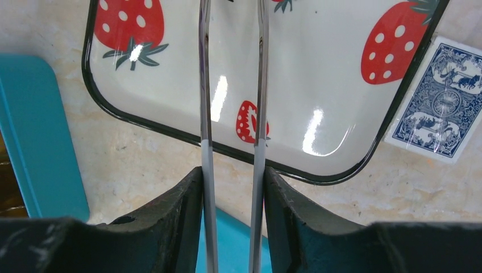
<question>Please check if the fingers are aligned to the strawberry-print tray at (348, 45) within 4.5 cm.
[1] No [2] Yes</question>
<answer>1</answer>
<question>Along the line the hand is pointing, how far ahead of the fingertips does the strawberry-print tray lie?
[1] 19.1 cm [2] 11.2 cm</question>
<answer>2</answer>
